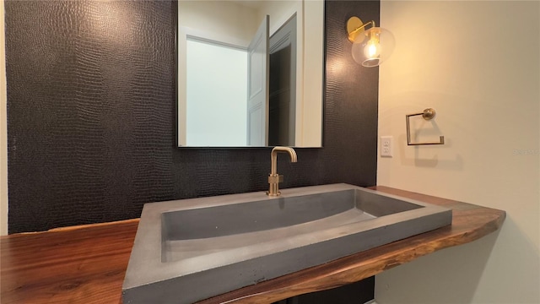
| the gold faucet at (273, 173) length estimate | 0.2 meters |
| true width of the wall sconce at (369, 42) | 0.2 meters |
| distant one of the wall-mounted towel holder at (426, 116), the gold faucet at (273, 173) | The wall-mounted towel holder |
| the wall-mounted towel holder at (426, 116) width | 0.2 meters |
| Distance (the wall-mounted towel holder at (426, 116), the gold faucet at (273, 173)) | 0.8 meters |
